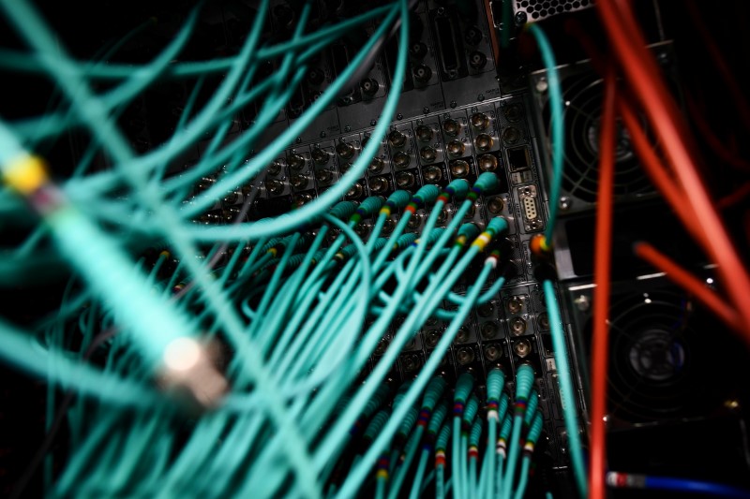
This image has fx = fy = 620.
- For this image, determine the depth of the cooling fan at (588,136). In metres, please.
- 0.402 m
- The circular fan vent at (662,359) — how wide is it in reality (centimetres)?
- 8.2 cm
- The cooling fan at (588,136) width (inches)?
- 3.7 in
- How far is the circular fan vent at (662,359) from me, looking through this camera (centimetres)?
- 39.6 cm
